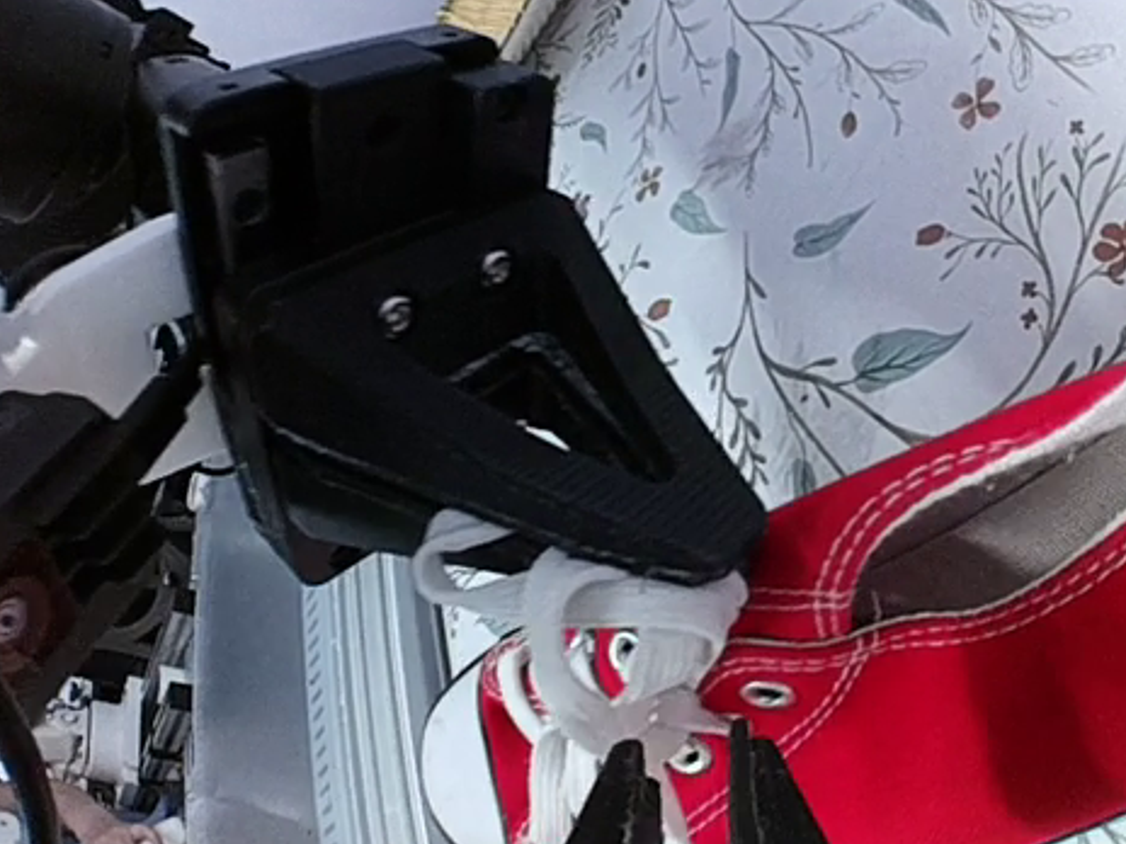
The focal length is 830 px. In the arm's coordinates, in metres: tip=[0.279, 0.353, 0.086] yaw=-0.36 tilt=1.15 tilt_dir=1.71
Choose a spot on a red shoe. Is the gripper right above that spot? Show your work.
Red shoe: pixel (1061, 619)
Where the gripper would land: (881, 756)
Gap right in the image ≈ 0.036 m
Gap up in the image ≈ 0.016 m
Image right, in the arm's axes = (cos(yaw), sin(yaw)) = (cos(-0.36), sin(-0.36)) = (0.936, -0.352)
Image up, in the arm's axes = (-sin(yaw), cos(yaw)) = (0.352, 0.936)
Move = gap right * image right + gap up * image up = 0.036 * (0.936, -0.352) + 0.016 * (0.352, 0.936) = (0.039, 0.002) m
Goal = tip + move = (0.279, 0.353) + (0.039, 0.002) = (0.318, 0.355) m
Distance to move = sqrt(0.039^2 + 0.002^2) = 0.039 m
Lined up (within 0.02 m)? 0.039 >= 0.02, so no
